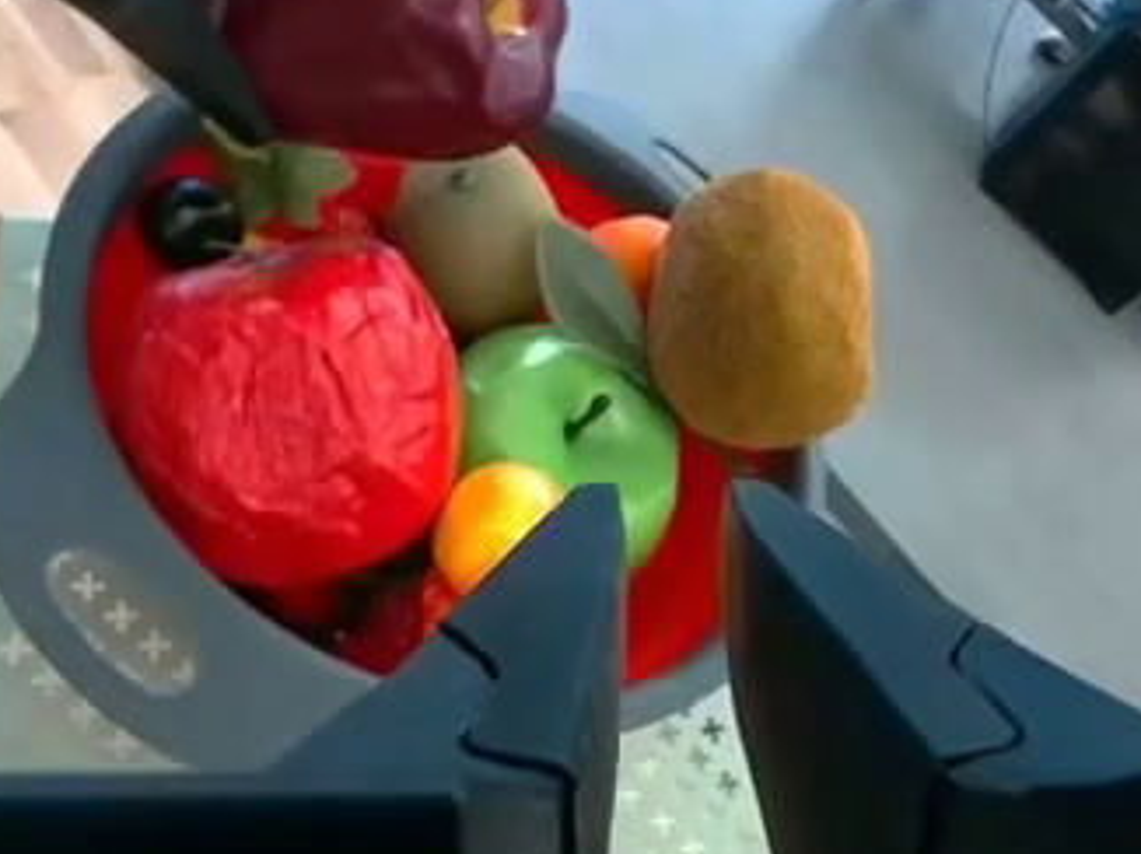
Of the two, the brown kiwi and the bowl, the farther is the brown kiwi.
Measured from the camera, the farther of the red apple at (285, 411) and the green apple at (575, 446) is the green apple.
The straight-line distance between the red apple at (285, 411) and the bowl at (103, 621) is 5 cm.
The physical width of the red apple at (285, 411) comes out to 7 cm.
